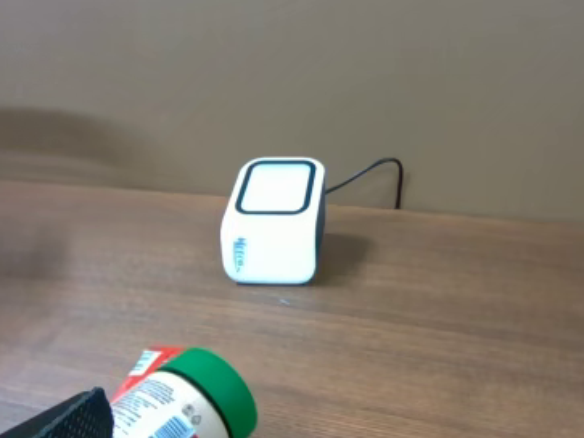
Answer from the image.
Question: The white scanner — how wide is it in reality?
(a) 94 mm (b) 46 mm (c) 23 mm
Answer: a

